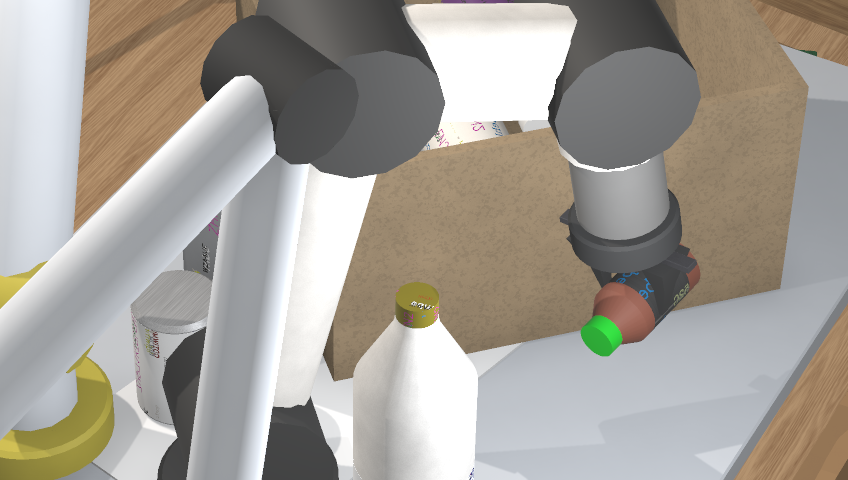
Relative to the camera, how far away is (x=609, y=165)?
1898mm

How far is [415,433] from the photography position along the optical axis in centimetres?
184.8

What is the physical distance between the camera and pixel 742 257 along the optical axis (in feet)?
7.402

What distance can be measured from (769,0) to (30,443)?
1686 millimetres

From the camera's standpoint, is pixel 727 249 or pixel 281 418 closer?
pixel 281 418

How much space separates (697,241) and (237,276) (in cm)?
75.7

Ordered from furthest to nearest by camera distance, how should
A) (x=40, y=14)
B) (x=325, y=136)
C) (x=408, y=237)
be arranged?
(x=408, y=237) → (x=40, y=14) → (x=325, y=136)

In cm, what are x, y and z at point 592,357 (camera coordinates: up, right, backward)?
(-9.8, 14.1, -223.1)

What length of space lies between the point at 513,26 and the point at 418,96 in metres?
0.098

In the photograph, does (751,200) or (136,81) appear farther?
(136,81)

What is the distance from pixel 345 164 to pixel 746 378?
1.764 feet

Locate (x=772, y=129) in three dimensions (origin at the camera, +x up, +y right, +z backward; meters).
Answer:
(0.090, 0.284, -2.170)

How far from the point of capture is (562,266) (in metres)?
2.196

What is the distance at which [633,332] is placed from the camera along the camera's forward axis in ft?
6.687

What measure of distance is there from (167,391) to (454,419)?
29.6cm

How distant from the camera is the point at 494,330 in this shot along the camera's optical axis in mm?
2220

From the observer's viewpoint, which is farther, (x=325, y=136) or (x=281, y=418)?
(x=281, y=418)

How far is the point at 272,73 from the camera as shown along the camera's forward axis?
147.1cm

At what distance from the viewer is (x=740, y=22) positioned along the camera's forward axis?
2.240 metres

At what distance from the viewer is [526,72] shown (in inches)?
72.60

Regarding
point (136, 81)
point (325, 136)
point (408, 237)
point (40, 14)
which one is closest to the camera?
point (325, 136)

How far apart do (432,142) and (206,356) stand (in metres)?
0.650

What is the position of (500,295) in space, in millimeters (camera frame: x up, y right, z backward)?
(-46, 63, -2196)
